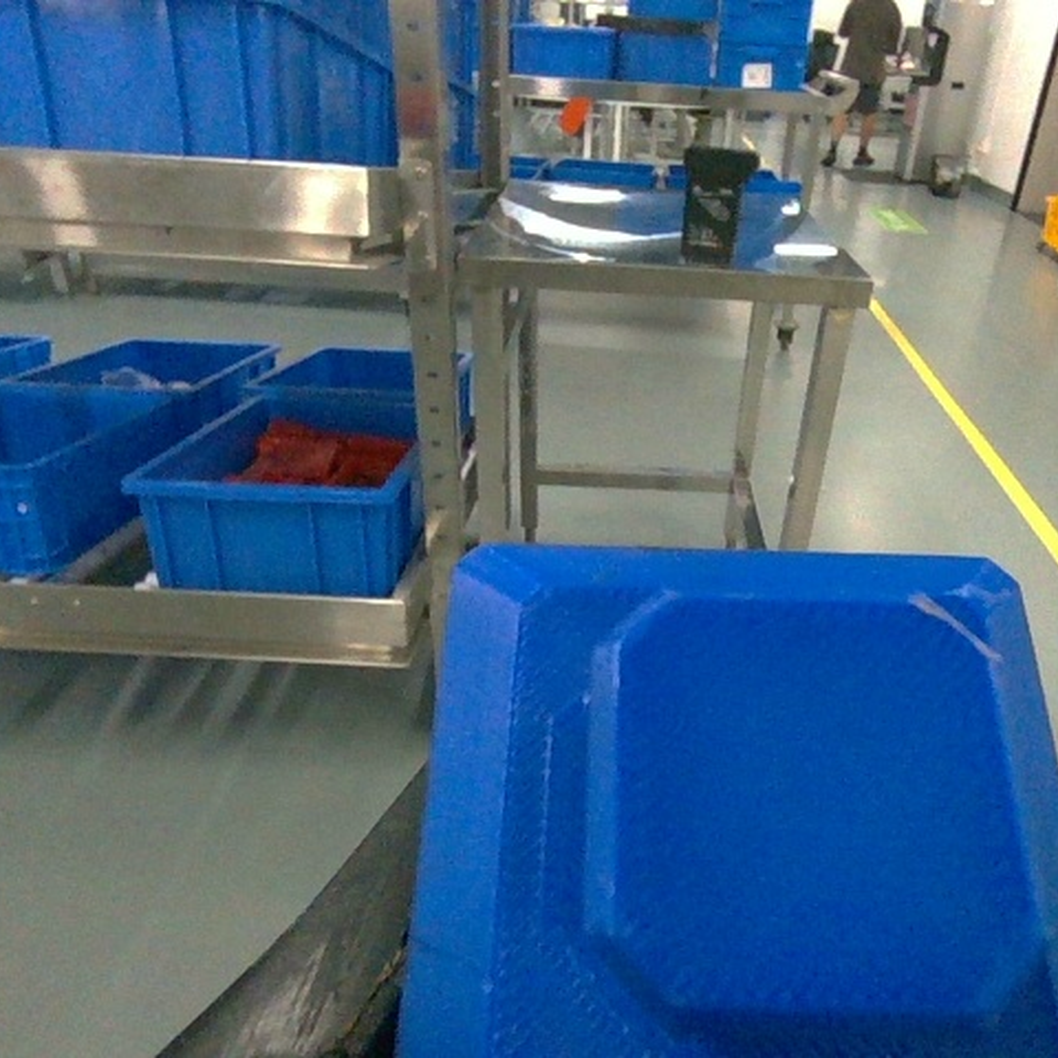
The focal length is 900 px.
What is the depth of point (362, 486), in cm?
146.0
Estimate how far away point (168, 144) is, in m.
0.910
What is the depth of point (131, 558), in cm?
133.3
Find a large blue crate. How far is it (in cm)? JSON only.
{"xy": [221, 534], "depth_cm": 119.6}
